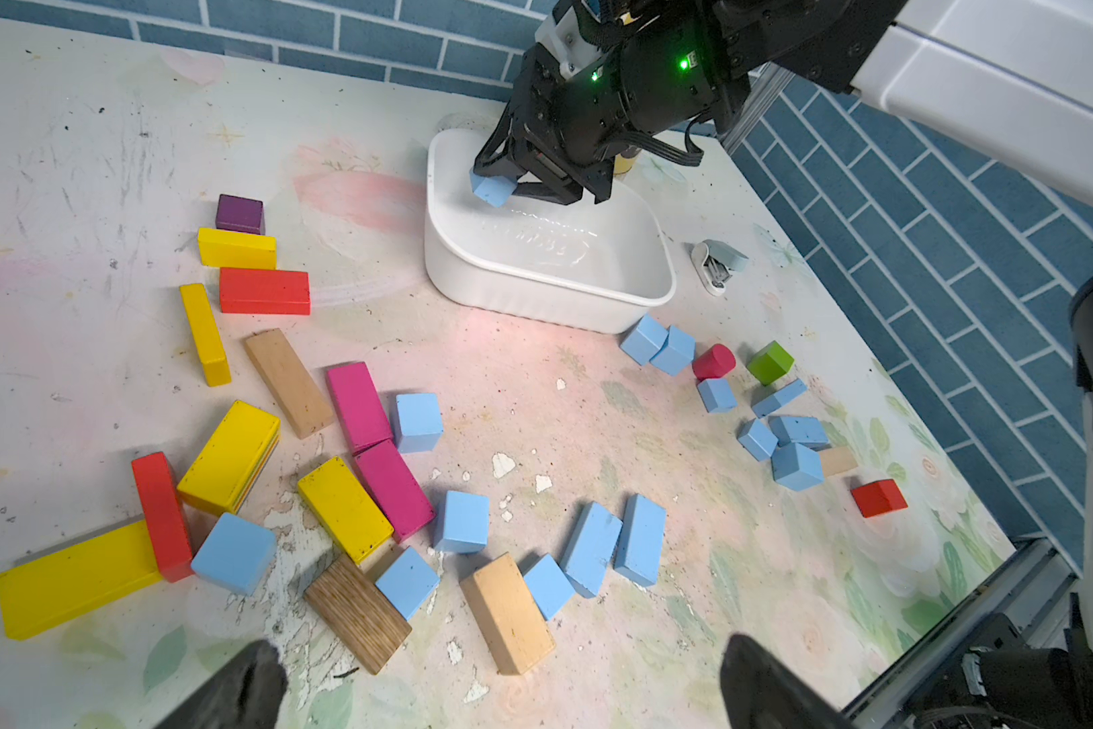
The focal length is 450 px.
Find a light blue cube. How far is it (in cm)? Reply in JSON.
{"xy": [233, 558], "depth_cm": 23.5}
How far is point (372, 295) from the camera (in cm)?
37.3
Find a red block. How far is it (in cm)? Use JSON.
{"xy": [152, 474], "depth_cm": 23.8}
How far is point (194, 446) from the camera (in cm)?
27.6
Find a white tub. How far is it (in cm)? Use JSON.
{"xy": [479, 261], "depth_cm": 34.6}
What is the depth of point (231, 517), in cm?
24.2
